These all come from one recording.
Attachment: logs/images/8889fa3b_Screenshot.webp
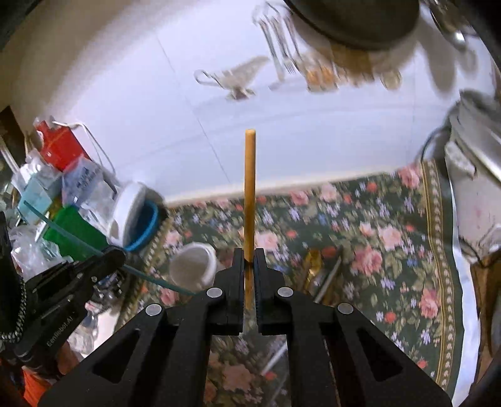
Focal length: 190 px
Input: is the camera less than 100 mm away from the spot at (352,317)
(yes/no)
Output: Yes.
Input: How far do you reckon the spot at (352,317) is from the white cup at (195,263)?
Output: 314 mm.
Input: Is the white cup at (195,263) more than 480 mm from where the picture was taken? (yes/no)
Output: No.
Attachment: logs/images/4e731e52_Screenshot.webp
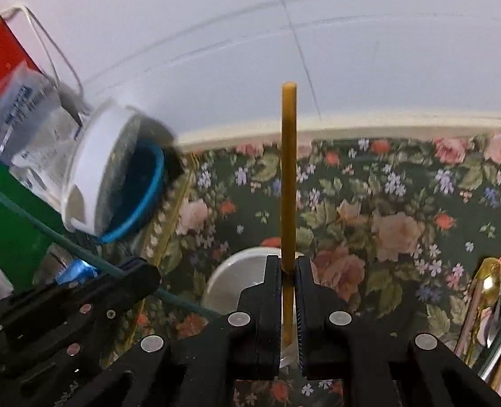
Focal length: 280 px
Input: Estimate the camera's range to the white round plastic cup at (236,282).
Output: 211 mm.
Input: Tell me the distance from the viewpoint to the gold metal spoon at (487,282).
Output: 177 mm.
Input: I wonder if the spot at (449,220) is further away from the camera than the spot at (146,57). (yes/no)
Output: No.
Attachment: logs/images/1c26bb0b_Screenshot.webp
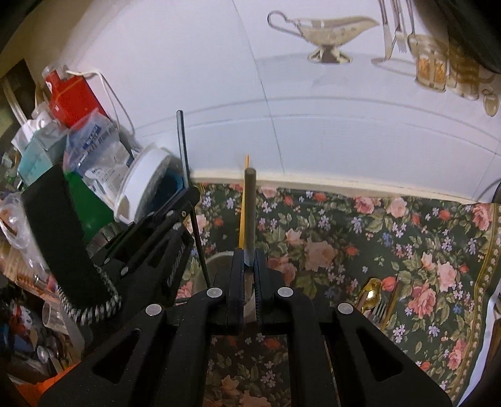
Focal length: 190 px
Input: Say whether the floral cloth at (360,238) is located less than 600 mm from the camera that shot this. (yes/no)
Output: Yes.
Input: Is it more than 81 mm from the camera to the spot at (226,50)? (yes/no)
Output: Yes.
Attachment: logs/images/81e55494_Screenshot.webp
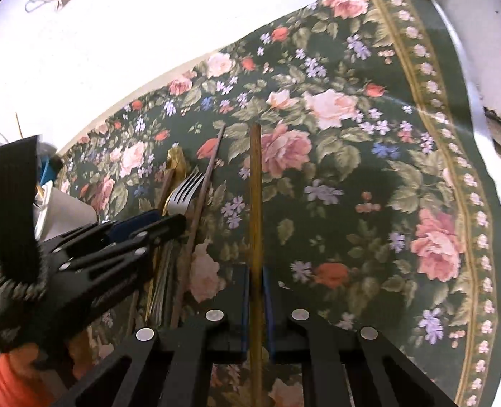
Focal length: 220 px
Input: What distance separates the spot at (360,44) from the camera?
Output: 158 mm.
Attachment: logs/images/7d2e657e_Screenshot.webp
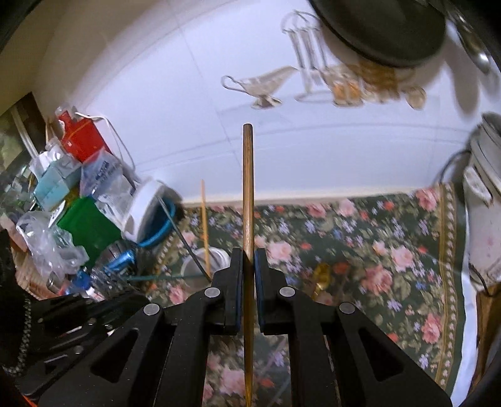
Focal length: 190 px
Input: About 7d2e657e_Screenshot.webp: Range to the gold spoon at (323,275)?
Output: 312 mm.
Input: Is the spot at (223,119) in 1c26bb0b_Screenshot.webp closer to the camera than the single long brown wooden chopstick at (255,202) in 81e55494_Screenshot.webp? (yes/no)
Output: No.
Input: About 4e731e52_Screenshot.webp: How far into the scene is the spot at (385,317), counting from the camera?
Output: 218 mm.
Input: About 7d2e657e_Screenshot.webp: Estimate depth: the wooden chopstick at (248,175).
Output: 134 mm.
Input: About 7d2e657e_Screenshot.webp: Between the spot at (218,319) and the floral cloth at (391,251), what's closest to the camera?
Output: The spot at (218,319).
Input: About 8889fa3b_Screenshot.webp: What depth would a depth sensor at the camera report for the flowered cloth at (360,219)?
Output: 352 mm.
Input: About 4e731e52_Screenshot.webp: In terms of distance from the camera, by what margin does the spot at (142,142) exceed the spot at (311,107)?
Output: 128 mm.
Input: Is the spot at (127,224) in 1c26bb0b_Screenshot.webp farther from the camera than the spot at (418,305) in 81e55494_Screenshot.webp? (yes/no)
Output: Yes.
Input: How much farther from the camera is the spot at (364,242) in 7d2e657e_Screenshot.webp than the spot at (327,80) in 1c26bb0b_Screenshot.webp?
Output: 140 mm.
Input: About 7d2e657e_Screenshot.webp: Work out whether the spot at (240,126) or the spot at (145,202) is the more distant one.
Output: The spot at (145,202).
